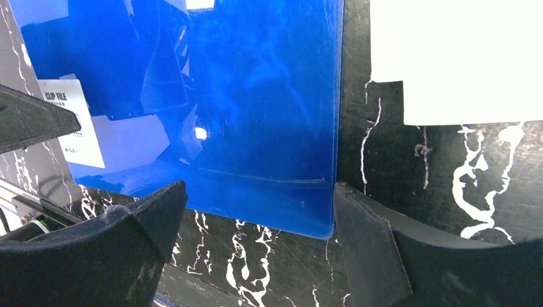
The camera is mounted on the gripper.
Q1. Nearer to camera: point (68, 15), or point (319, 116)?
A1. Point (319, 116)

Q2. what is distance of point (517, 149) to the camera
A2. 0.109 metres

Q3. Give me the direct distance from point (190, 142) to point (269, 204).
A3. 0.067 metres

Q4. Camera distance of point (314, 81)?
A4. 0.136 metres

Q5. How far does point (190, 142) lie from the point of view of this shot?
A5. 0.186 metres

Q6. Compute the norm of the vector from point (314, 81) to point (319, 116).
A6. 0.018 metres

